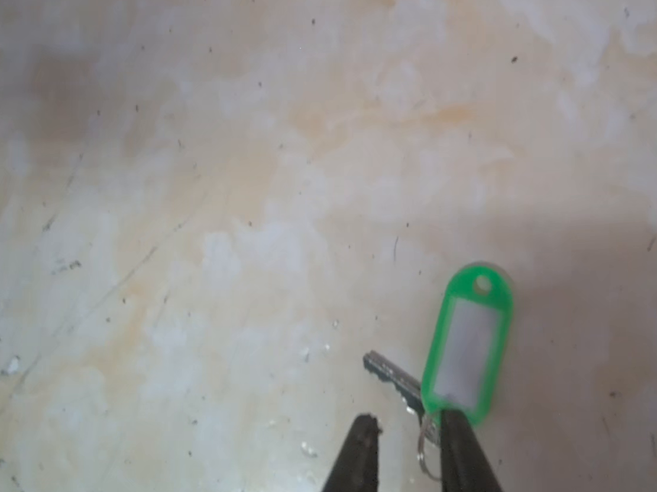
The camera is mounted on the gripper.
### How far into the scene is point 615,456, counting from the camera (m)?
0.107m

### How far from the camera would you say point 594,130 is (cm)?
12.0cm

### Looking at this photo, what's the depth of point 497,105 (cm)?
13.4cm

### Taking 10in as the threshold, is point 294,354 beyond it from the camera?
no

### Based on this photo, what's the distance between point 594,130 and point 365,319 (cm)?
10.1cm

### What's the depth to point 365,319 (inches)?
5.7in

